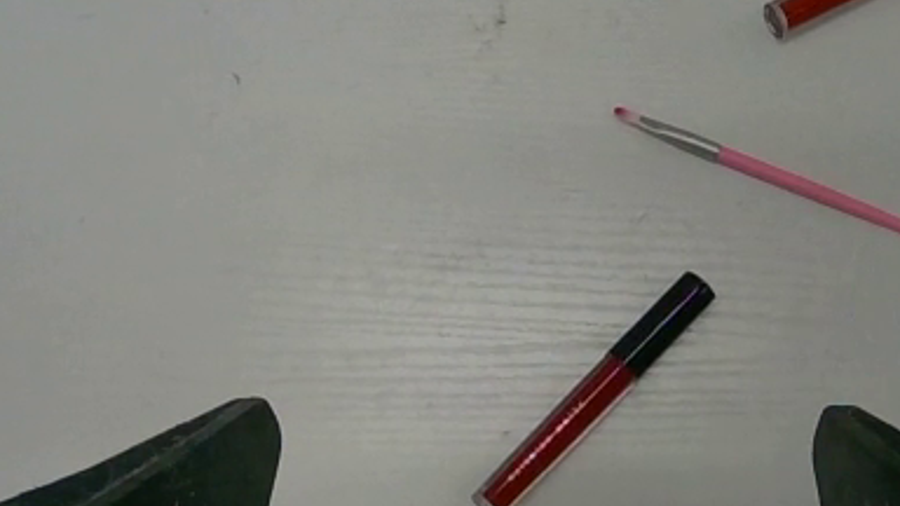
Prompt: As the camera sees it, are both 'the gripper isn't left of the pink brush at column 776, row 172' and 'the pink brush at column 776, row 172 isn't right of the gripper' true?
Response: no

Prompt: Suppose the red lip tube at column 594, row 394 gets carried past the pink brush at column 776, row 172 to its far side. Would it go left or right across the image?
Response: right

Prompt: Trimming the picture strip by strip from its top, does the red lip tube at column 594, row 394 survive longer than the pink brush at column 776, row 172?
Response: yes

